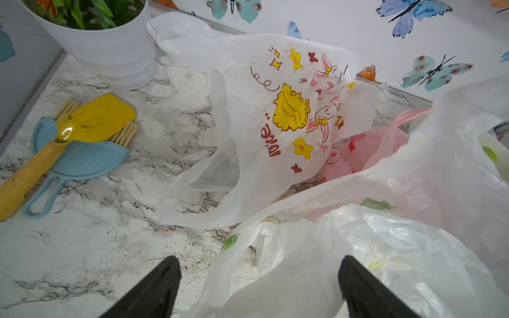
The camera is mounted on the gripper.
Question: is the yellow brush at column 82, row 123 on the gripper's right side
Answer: Nope.

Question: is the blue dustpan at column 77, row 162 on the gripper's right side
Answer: Nope.

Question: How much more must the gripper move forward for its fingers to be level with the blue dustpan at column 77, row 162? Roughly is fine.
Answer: 6 inches ahead.

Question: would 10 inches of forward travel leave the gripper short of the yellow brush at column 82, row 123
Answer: Nope.

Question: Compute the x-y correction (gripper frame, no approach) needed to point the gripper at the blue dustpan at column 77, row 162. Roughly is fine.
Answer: It's 10 inches left and 1 inch down in the gripper's frame.

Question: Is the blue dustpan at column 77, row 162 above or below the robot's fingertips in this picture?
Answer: In the picture, the blue dustpan at column 77, row 162 is above the robot's fingertips.

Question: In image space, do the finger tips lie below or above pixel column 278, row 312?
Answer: The finger tips appear above pixel column 278, row 312 in the photo.

